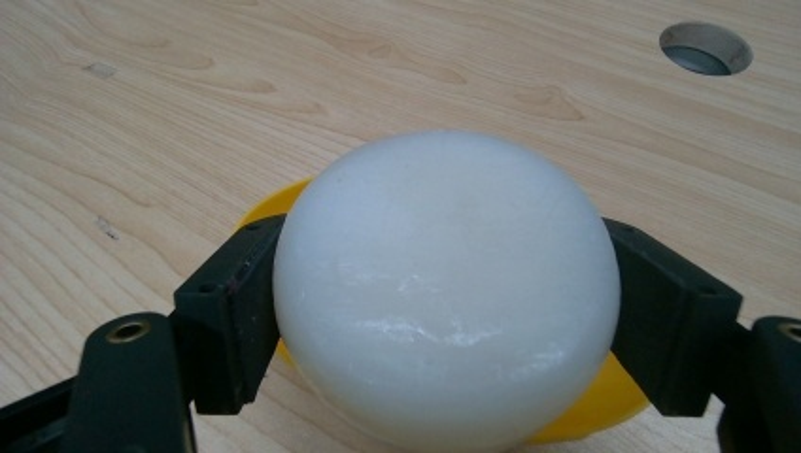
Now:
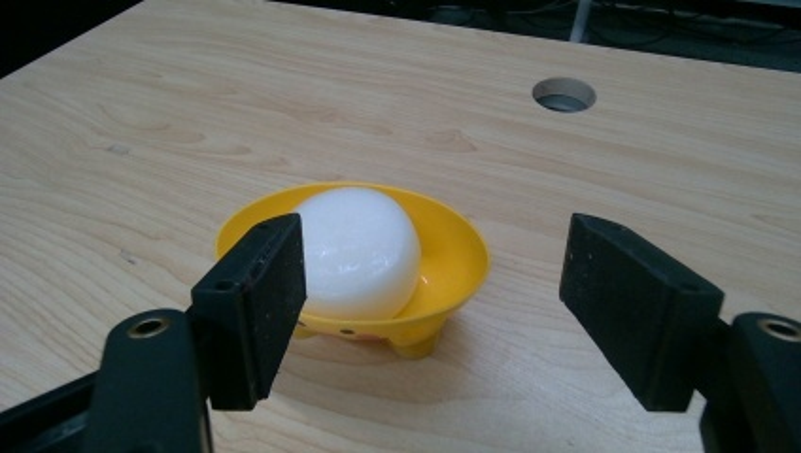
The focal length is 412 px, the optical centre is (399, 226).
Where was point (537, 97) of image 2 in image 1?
[663, 48]
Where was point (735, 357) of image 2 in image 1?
on the gripper
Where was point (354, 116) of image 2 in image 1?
[414, 52]
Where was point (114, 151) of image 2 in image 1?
[94, 72]
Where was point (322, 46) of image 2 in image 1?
out of view
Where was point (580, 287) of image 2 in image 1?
on the gripper
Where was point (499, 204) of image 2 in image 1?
[619, 205]
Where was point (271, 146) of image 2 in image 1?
[302, 85]
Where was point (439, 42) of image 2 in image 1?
out of view
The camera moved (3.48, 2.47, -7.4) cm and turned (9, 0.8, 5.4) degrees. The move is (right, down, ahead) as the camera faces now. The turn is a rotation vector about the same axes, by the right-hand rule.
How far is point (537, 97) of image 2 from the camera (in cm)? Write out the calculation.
Match in image 1: (663, 48)
Lens distortion: small
Without the rotation = (663, 48) rotated by (-9, -0.8, -5.4) degrees = (627, 100)
Shift in x = 627 - 537 = 90 px
Pixels from centre = 627 - 399 = 228 px
Depth = (focal length × move right - pixels from centre × move ahead) / shift = (412 × 3.48 - 228 × (-7.4)) / 90 = (1433.76 - (-1687.2)) / 90 = 3120.96 / 90 = 34.7 cm
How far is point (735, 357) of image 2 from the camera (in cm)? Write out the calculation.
Match in image 1: it moves with the camera, so can't triangulate
Depth ≈ 6.3 cm
